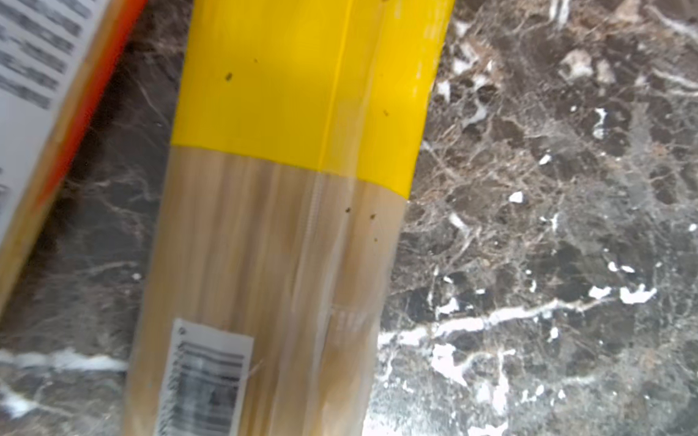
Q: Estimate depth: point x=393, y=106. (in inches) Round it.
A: 5in
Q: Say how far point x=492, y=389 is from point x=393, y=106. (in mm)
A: 124mm
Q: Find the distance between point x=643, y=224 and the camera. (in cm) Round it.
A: 20cm
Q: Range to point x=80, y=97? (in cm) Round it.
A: 10cm
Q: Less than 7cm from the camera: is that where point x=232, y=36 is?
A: No
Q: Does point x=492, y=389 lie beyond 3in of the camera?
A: Yes
